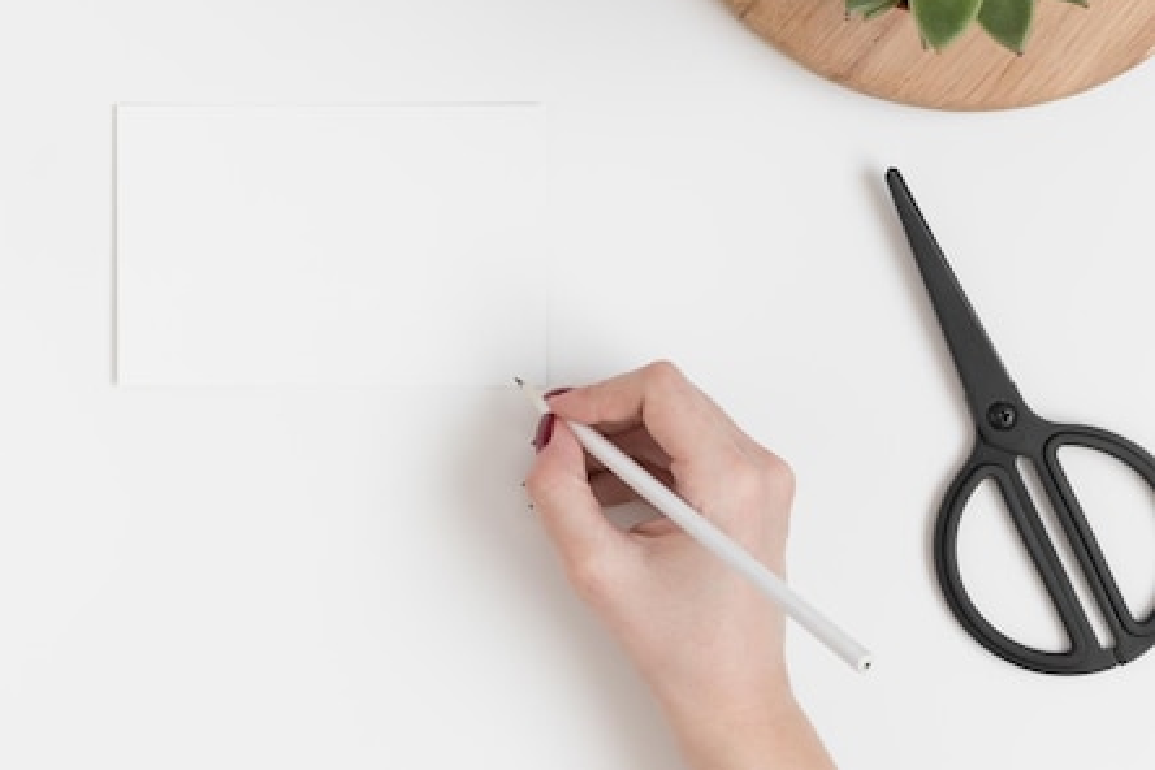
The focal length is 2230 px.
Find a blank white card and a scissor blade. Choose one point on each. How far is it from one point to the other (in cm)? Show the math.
Blank white card: at (329, 245), depth ≈ 78.1 cm
Scissor blade: at (953, 310), depth ≈ 77.2 cm
Offset across the image ≈ 21.8 cm
Depth offset = 78.1 - 77.2 = 0.9 cm
Straight-line distance = √(offset across the image² + depth offset²) = √(21.8² + 0.9²) = 21.8 cm
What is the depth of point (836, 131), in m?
0.778
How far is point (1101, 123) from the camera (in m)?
0.778
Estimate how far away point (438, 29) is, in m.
0.780
